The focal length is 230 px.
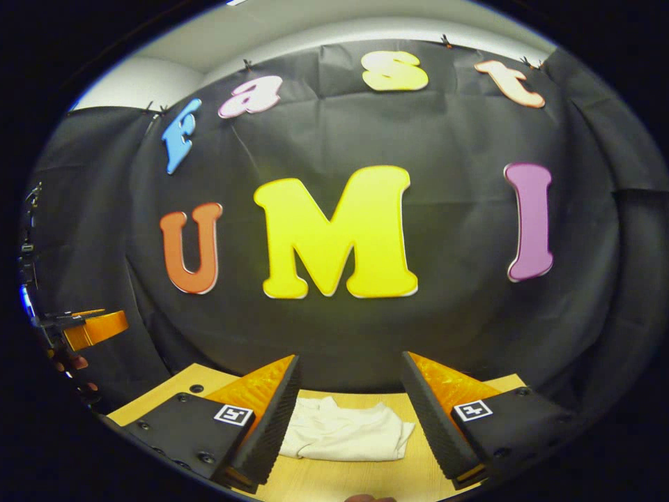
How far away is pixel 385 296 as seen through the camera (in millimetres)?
455

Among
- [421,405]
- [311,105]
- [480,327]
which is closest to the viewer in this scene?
[421,405]

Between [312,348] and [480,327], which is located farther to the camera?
[312,348]

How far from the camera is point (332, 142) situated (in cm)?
47.3

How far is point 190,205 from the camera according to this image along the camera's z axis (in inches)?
21.89

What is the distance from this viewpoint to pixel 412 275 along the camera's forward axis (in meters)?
0.44

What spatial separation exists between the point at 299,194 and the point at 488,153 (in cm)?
46.2

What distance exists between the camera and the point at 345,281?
1.549 feet

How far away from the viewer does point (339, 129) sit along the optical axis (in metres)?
0.47

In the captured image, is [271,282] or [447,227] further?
[271,282]

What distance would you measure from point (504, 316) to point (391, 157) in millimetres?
500

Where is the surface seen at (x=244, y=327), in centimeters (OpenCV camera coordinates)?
(-24.9, 23.2, 54.2)

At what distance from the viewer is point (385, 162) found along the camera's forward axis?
446mm

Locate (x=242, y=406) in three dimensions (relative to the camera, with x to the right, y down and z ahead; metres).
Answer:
(-0.043, 0.078, 0.071)

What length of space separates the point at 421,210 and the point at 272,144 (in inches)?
16.29

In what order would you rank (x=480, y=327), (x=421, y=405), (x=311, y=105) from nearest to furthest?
1. (x=421, y=405)
2. (x=480, y=327)
3. (x=311, y=105)

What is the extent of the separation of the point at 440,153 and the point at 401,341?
49.2 cm

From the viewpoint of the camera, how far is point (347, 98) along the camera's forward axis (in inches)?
18.42

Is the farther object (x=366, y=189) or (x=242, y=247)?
(x=242, y=247)

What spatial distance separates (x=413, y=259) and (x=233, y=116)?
0.69m

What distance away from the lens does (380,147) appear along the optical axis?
44.8 cm

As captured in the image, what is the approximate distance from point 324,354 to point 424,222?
42.0 centimetres

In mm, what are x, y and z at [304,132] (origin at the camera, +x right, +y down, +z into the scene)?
(-81, -340, 489)
